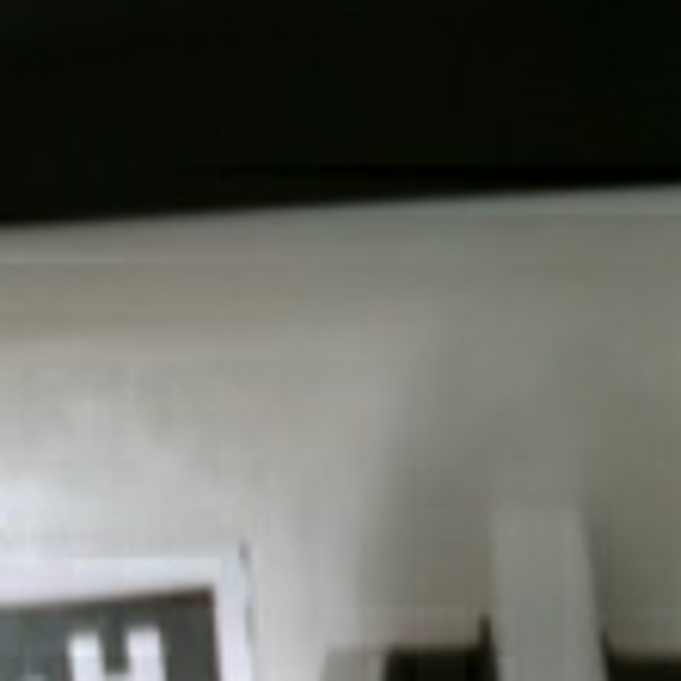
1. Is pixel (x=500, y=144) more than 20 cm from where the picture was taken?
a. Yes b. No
b
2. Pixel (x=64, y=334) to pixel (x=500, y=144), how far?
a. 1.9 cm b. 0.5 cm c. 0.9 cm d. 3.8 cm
d
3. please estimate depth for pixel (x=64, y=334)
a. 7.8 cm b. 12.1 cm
a
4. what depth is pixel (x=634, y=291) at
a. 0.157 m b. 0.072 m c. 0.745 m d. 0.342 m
b
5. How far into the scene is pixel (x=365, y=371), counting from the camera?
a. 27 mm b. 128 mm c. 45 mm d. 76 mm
d
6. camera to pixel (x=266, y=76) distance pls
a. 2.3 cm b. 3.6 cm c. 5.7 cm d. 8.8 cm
d
